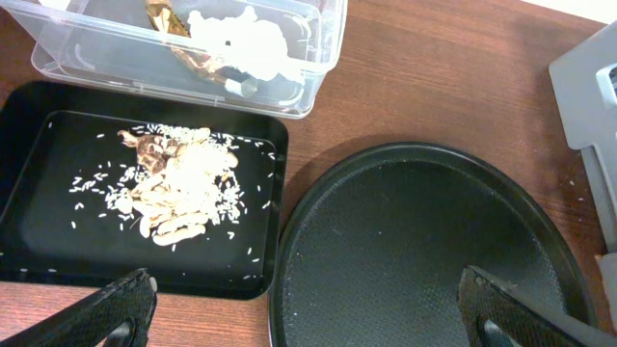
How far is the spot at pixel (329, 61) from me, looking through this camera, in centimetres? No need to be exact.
30
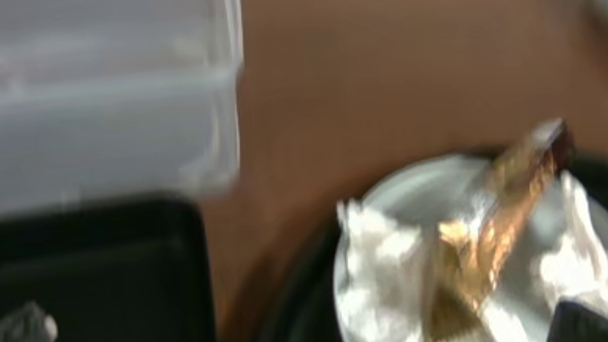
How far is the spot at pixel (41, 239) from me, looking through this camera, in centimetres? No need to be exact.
30
